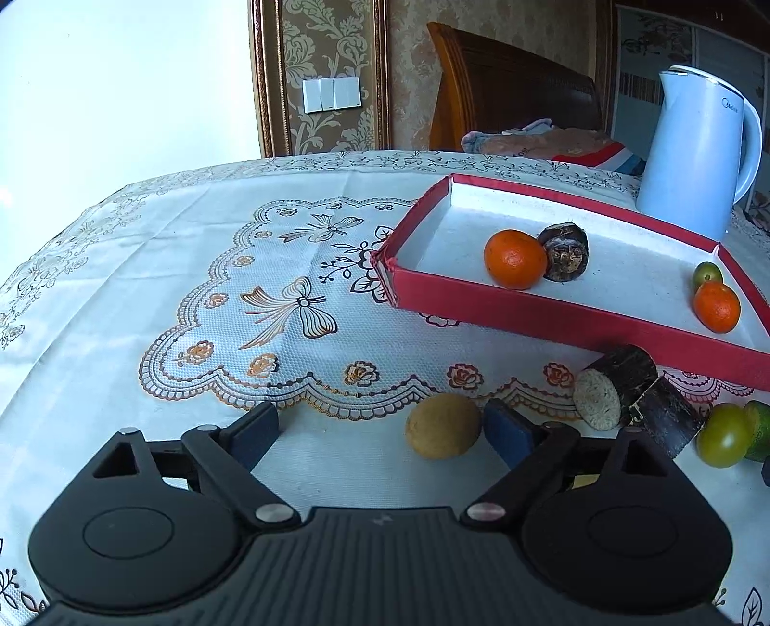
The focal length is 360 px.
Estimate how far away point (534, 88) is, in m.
1.31
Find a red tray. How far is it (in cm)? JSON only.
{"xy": [632, 294], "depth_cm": 23.2}
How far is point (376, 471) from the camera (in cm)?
14.0
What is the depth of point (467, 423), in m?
0.14
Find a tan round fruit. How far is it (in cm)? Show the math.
Location: (445, 424)
Endpoints: (405, 426), (481, 426)
Size in pixels = 481 - 405 = 76 px
Real size ≈ 3.0 cm
Distance from the camera = focal length × real size / size in pixels = 360 × 3.0 / 76 = 14.2 cm
